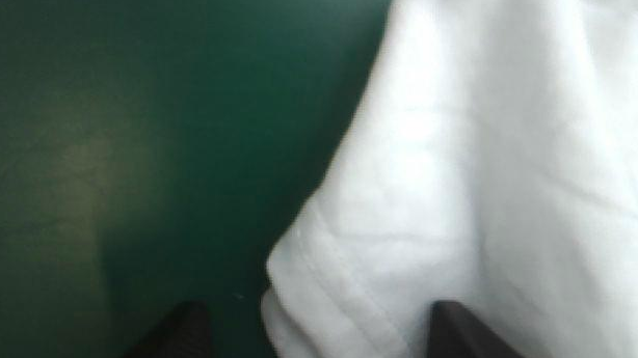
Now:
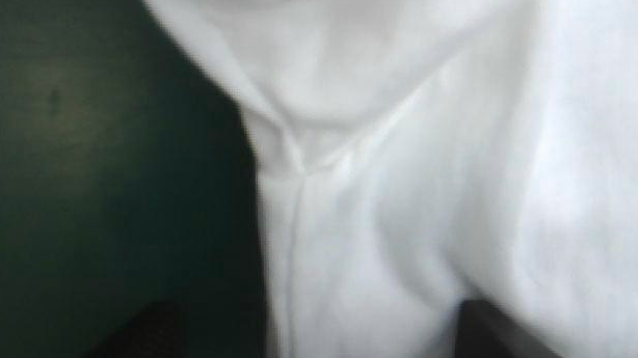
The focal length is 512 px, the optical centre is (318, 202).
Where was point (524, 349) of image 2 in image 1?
on the gripper
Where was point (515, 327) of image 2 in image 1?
on the gripper
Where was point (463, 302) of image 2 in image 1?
on the gripper
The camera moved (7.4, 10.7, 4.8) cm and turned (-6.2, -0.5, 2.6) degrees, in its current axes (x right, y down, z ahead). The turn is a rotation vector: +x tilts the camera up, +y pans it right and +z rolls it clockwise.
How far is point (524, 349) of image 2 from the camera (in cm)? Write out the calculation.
Same point in image 1: it moves with the camera, so can't triangulate
Depth by eye: about 9.3 cm
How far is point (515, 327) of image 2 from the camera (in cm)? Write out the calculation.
Same point in image 1: it moves with the camera, so can't triangulate
Depth by eye: about 10.2 cm
